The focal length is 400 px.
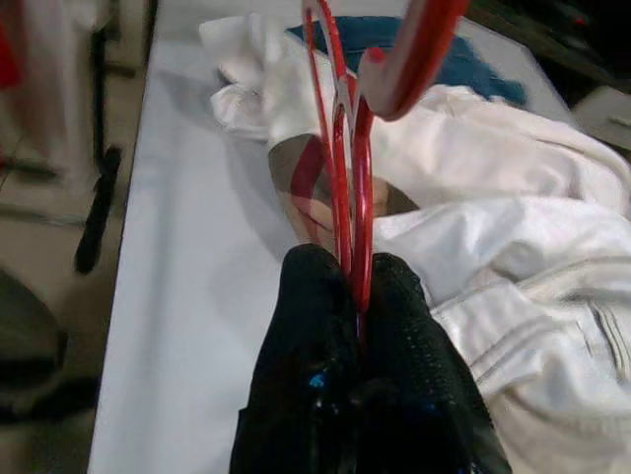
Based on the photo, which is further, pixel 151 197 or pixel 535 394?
pixel 151 197

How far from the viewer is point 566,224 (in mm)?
259

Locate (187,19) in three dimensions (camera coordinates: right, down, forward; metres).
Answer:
(-0.125, -0.209, 0.389)

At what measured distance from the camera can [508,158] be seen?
0.959ft

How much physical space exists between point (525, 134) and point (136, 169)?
0.288 metres

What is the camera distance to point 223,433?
202mm

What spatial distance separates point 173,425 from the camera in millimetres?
195

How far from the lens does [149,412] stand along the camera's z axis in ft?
0.638

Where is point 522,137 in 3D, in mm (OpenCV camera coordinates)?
(154, -71, 297)

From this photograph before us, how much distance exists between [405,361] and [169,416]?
0.176 m

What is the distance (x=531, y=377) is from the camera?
15.3 cm

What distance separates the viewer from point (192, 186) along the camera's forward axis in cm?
28.3

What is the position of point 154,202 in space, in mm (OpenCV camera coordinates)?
(-107, -20, 264)

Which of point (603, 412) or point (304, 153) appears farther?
point (304, 153)

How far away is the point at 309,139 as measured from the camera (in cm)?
27.6

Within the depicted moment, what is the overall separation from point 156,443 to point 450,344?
176 mm

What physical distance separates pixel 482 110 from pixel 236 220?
0.210 metres

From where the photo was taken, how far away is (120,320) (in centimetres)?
21.4

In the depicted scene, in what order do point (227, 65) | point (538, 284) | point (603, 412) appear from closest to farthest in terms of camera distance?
point (603, 412) < point (538, 284) < point (227, 65)

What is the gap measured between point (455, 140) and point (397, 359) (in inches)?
10.69

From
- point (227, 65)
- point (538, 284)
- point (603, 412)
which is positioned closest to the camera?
point (603, 412)

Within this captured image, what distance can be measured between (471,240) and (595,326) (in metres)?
0.086

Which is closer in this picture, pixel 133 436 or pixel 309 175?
pixel 133 436
